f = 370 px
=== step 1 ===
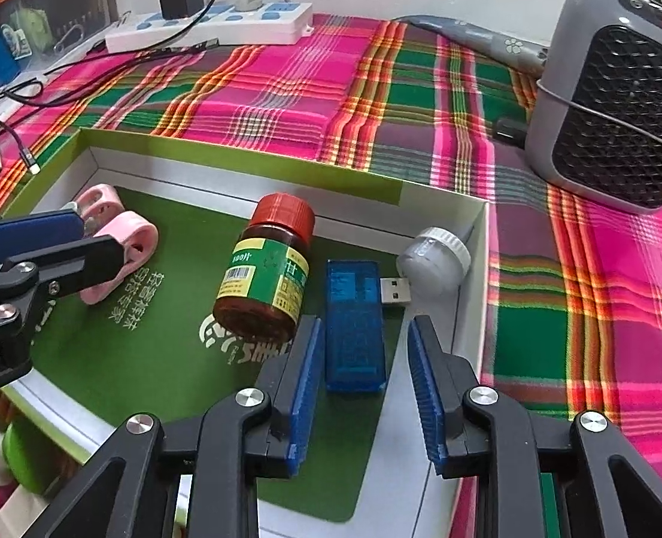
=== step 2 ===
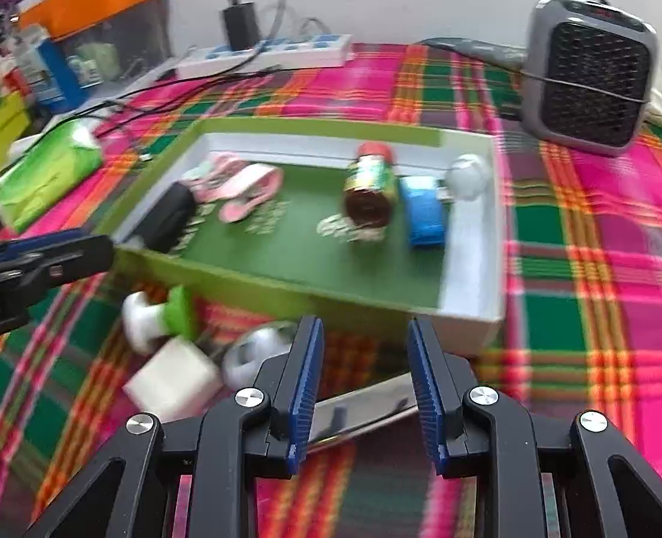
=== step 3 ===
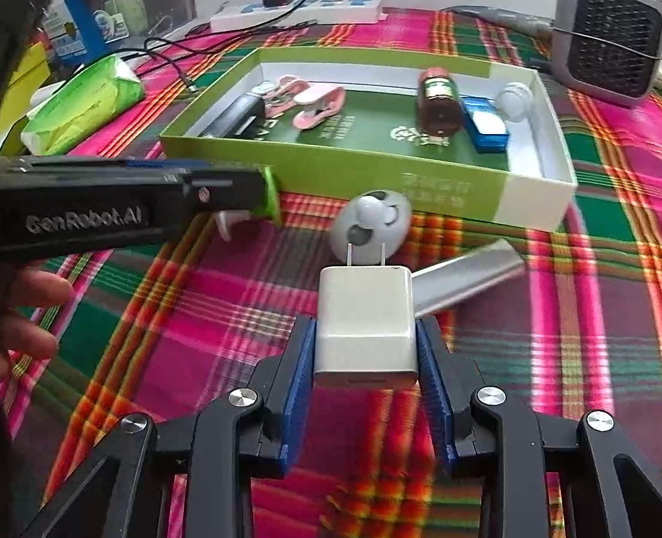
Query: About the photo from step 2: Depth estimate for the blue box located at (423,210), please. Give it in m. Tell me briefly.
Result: Its depth is about 0.210 metres.
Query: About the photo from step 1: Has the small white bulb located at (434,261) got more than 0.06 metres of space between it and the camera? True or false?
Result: True.
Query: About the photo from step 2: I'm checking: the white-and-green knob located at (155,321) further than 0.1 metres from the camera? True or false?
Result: True.
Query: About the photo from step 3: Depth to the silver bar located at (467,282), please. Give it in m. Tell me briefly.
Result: Maybe 0.153 metres.
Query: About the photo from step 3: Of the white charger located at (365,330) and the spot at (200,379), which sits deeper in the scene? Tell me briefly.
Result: The spot at (200,379) is farther.
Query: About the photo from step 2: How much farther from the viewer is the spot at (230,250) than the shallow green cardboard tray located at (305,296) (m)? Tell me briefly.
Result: The spot at (230,250) sits 0.064 metres further back.
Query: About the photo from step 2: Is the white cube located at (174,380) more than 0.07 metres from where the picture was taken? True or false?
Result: True.
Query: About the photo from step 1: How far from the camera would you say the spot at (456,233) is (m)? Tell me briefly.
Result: Looks like 0.159 metres.
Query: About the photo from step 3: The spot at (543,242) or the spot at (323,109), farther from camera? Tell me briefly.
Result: My answer is the spot at (323,109).
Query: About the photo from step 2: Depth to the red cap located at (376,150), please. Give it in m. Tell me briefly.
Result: Roughly 0.228 metres.
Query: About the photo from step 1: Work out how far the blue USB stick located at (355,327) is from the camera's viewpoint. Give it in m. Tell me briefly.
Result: It's roughly 0.134 metres from the lens.
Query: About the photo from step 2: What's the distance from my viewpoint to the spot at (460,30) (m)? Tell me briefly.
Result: 0.433 metres or so.
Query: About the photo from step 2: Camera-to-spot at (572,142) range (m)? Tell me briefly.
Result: About 0.255 metres from the camera.
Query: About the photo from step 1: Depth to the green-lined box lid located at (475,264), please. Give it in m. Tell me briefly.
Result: Approximately 0.136 metres.
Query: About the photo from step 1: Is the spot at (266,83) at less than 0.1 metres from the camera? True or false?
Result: False.
